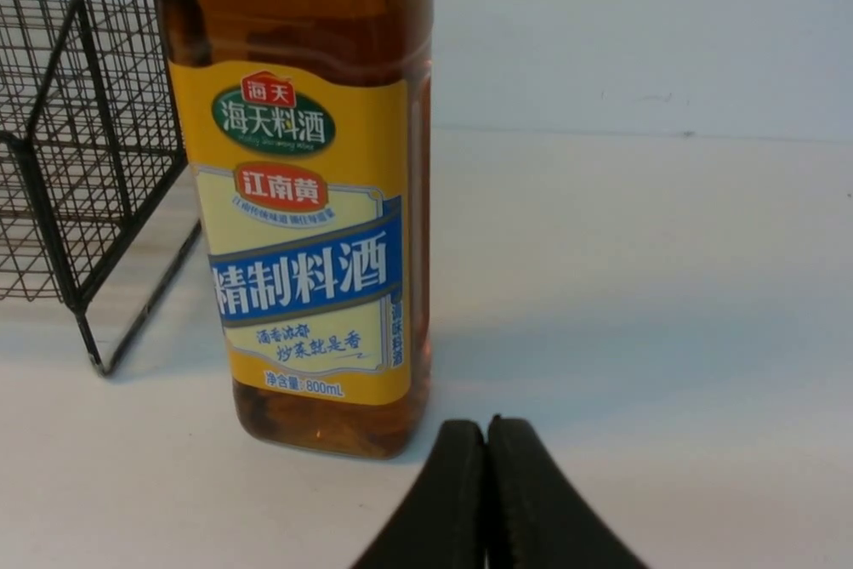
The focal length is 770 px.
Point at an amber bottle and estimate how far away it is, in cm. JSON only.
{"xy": [295, 31], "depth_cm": 21.5}
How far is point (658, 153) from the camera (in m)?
0.57
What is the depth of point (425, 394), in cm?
33.2
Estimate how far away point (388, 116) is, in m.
0.23
